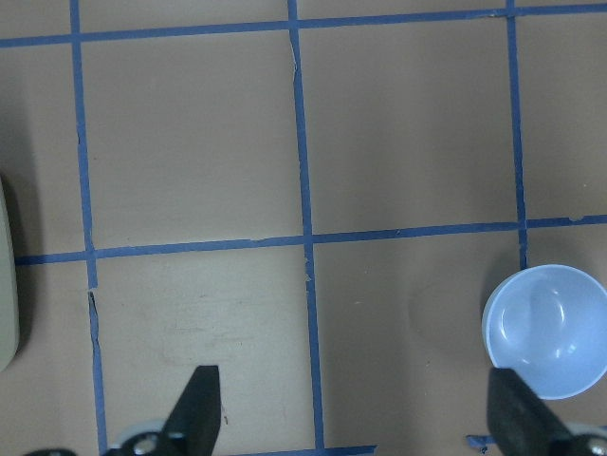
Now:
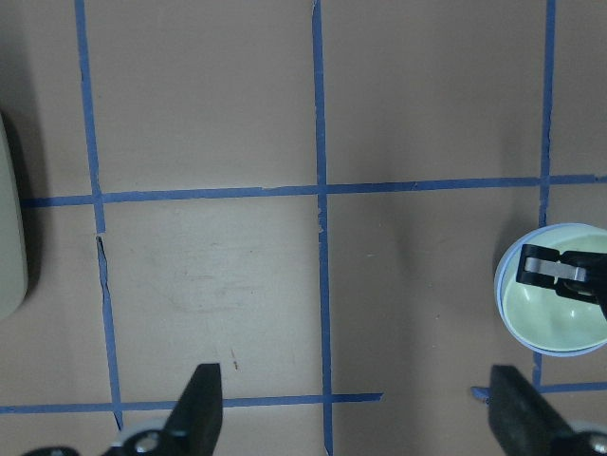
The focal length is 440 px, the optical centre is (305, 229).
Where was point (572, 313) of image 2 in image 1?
[557, 354]
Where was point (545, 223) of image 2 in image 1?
[527, 266]
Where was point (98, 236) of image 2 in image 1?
[89, 291]
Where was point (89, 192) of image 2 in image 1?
[82, 248]
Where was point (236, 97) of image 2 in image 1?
[224, 155]
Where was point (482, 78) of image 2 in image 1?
[455, 131]
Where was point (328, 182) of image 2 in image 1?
[314, 232]
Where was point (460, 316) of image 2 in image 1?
[450, 362]
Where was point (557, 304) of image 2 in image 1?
[542, 345]
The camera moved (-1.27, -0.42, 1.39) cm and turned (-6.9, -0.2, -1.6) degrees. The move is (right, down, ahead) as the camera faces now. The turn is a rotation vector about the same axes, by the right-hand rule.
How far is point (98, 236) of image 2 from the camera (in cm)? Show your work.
Match in image 1: (89, 291)
Lens distortion: small
With the camera's turn undone = (89, 291) rotated by (6.9, 0.2, 1.6) degrees = (92, 232)
Parallax in x = 92 − 98 = -6 px, too small to triangulate
Estimated depth ≈ 48.2 cm
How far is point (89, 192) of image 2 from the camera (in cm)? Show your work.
Match in image 1: (82, 248)
Lens distortion: small
With the camera's turn undone = (82, 248) rotated by (6.9, 0.2, 1.6) degrees = (84, 189)
Parallax in x = 84 − 89 = -5 px, too small to triangulate
Estimated depth ≈ 47.5 cm
